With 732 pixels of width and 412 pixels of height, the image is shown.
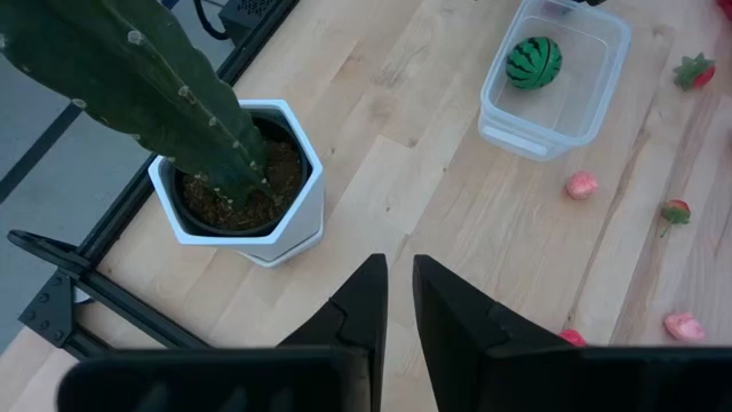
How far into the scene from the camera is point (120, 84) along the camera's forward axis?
0.16 m

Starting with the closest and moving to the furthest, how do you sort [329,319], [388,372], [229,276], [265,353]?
[265,353]
[329,319]
[388,372]
[229,276]

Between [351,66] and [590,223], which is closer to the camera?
[590,223]

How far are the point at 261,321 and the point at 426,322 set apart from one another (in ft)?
1.15

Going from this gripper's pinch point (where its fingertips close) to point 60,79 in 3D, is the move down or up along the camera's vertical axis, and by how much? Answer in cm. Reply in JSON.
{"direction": "up", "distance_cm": 6.9}

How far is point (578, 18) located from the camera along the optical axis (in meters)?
0.43

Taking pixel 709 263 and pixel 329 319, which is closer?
pixel 329 319

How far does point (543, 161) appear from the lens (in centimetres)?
44.3

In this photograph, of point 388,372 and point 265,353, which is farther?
point 388,372

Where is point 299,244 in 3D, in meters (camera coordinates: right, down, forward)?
(-0.075, 0.037, 0.397)

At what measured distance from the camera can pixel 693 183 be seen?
429 mm

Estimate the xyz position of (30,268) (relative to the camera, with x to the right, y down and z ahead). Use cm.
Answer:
(-119.6, 20.7, 129.5)

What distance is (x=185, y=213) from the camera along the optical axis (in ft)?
0.99

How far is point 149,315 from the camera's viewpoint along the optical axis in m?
0.39

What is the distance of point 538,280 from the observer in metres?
0.40

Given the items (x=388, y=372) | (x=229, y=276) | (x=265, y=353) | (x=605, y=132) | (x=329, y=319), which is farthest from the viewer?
(x=605, y=132)

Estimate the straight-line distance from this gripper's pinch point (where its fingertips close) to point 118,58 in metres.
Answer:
0.15

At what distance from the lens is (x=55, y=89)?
5.52 inches

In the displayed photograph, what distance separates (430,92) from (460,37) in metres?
0.10

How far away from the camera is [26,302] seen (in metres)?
1.26

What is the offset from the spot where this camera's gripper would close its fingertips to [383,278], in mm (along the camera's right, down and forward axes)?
(-7, -3, -21)

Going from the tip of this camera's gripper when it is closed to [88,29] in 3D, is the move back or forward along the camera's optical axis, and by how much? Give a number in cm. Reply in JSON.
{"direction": "forward", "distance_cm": 2.7}

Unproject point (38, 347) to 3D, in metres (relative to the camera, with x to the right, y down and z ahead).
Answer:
(-0.360, 0.150, 0.400)

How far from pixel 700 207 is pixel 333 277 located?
42.7 centimetres

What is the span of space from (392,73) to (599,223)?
0.31 metres

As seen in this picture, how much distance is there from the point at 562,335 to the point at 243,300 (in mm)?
341

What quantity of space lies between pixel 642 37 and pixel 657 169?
193mm
